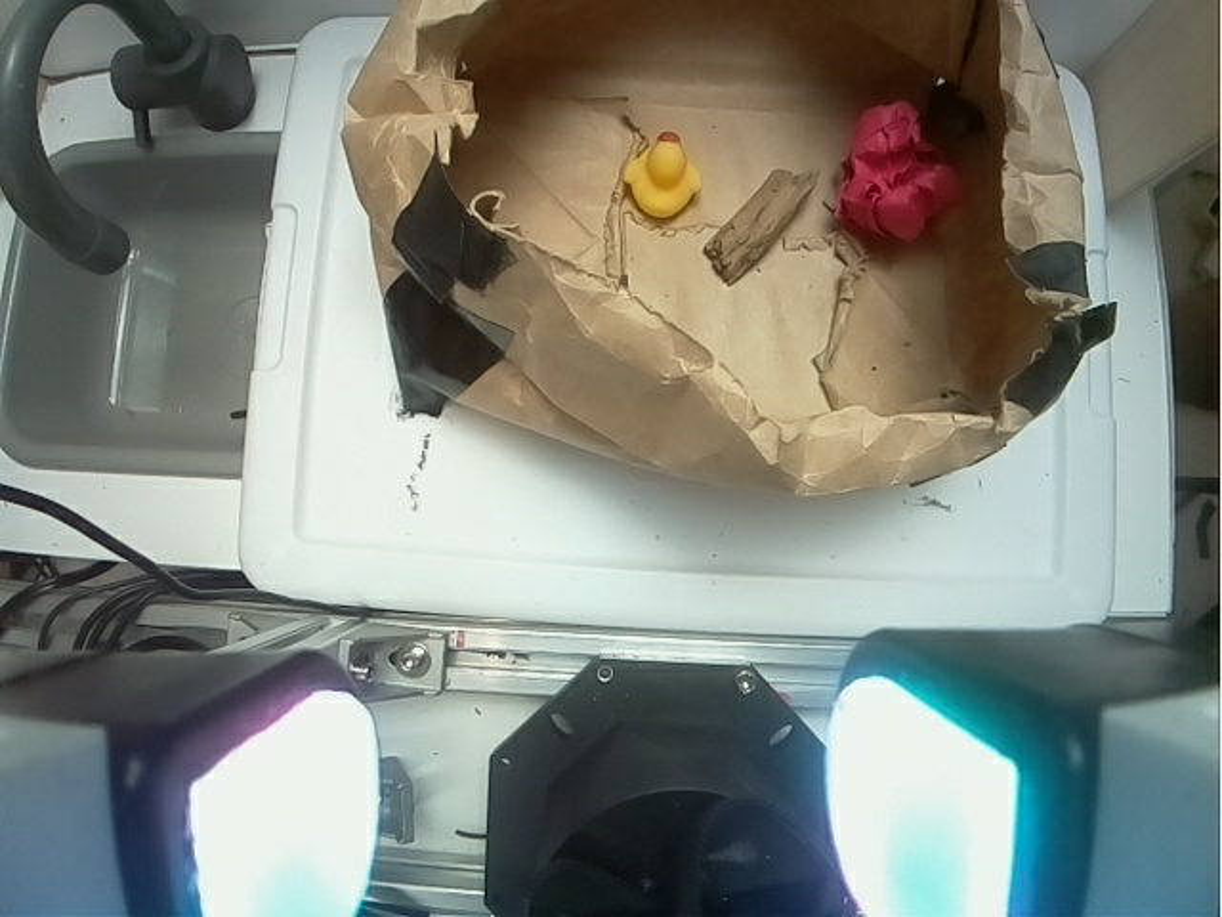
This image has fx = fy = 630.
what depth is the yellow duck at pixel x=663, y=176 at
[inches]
It's roughly 11.0 in from the lens.
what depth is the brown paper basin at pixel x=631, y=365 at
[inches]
It's roughly 6.8 in from the lens.
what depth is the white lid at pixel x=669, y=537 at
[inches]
It's roughly 11.3 in from the lens.
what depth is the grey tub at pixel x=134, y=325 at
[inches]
It's roughly 13.9 in from the lens.
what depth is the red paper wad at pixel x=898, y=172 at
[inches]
It's roughly 10.1 in from the lens.
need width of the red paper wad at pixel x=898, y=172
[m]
The red paper wad at pixel x=898, y=172: about 0.048 m.
